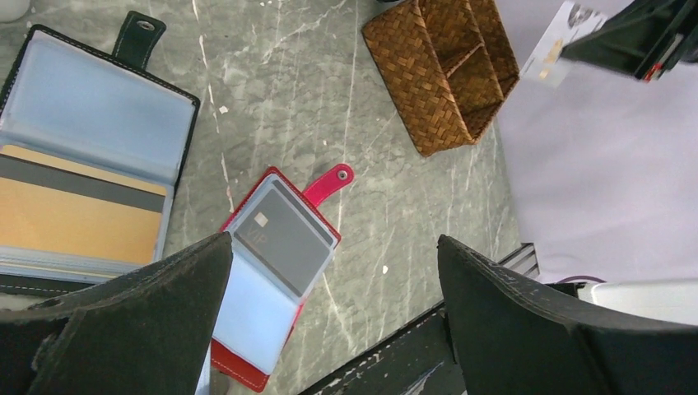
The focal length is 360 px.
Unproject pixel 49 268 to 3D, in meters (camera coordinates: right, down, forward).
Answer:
(-0.167, 0.039, 0.197)

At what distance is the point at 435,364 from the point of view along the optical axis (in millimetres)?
455

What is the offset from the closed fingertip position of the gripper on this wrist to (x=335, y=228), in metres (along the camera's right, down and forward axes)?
(-0.007, 0.012, 0.219)

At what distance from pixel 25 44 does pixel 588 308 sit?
11.68 inches

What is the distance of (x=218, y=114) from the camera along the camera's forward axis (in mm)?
293

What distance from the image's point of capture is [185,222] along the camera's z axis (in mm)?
264

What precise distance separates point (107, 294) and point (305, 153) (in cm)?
27.9

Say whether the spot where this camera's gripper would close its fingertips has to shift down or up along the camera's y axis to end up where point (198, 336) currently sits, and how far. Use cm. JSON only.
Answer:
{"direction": "down", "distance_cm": 2.7}

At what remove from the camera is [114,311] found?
74mm

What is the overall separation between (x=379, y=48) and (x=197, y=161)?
271 mm

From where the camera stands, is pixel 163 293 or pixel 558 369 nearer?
pixel 558 369

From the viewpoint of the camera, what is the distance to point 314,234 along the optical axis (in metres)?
0.332

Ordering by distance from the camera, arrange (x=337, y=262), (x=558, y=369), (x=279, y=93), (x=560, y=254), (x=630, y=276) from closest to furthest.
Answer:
(x=558, y=369) < (x=279, y=93) < (x=337, y=262) < (x=630, y=276) < (x=560, y=254)

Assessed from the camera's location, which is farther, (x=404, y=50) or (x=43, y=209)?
(x=404, y=50)

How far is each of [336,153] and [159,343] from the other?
305 mm

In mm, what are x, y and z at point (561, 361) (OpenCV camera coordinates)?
(38, 29, 63)

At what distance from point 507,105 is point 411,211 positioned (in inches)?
17.00

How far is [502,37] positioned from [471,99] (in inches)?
4.72

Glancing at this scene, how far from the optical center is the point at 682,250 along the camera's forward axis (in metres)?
0.584

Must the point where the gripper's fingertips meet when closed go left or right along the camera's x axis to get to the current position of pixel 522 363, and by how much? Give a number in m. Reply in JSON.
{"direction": "right", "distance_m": 0.044}

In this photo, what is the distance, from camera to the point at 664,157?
58.1 cm

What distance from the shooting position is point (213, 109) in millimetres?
291

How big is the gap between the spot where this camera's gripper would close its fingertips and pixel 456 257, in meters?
0.051

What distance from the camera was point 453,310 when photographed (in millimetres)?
126

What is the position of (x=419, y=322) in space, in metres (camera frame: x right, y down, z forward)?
(0.091, 0.155, 0.450)

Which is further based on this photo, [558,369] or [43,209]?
[43,209]

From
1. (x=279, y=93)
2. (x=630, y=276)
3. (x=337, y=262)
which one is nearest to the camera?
(x=279, y=93)
